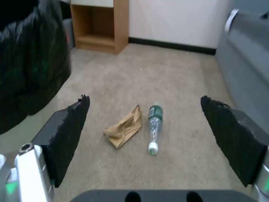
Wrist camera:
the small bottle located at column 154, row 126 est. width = 1.8 in
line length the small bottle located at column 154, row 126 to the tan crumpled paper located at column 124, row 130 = 4.4 in
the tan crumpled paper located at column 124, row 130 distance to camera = 19.7 in
